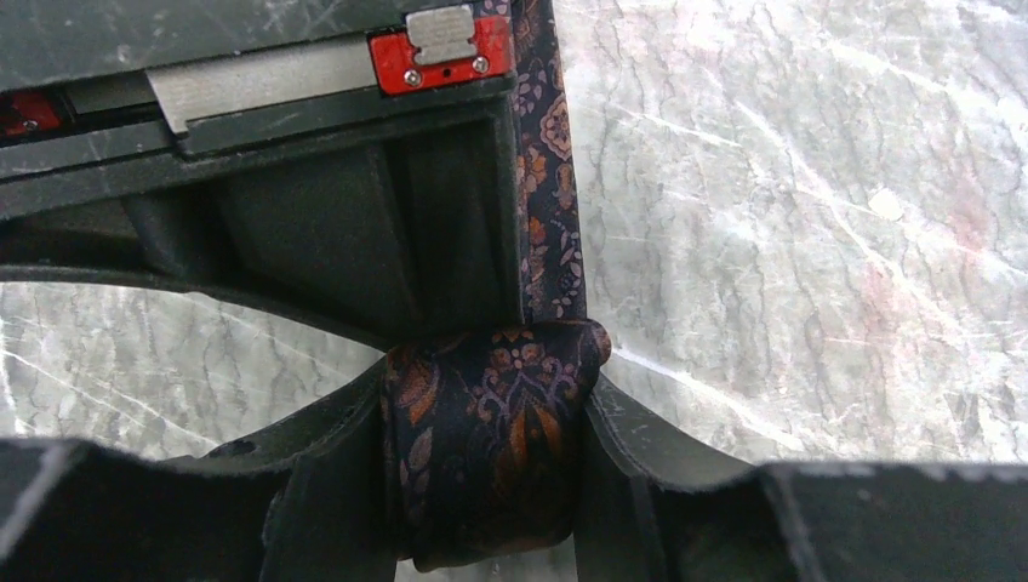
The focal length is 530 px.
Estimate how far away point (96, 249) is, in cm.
8.9
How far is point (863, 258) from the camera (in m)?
0.160
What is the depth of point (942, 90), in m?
0.171
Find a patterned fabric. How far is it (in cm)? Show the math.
Pixel: (483, 391)
Opposite edges: (485, 333), (516, 550)
Apparent size = sqrt((516 - 485)^2 + (550 - 333)^2) = 219 px
Real size ≈ 4.8 cm
Depth = focal length * real size / apparent size = 530 * 4.8 / 219 = 11.6 cm
